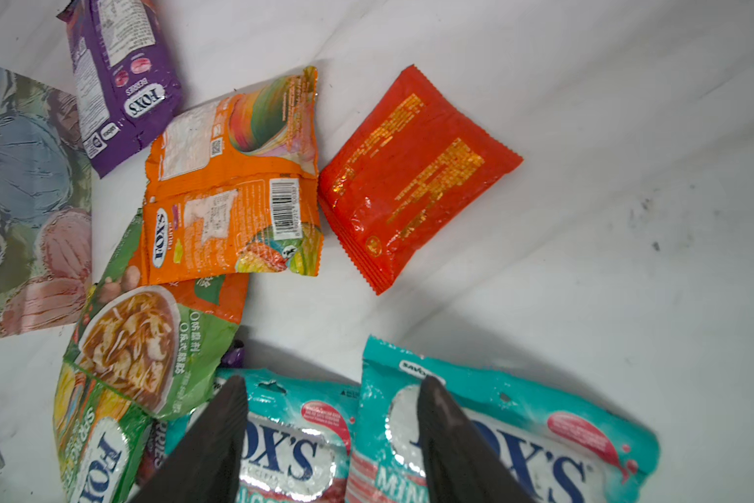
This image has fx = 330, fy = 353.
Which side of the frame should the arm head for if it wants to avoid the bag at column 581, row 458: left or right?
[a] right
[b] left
b
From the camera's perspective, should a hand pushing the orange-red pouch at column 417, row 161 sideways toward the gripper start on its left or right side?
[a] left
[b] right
b
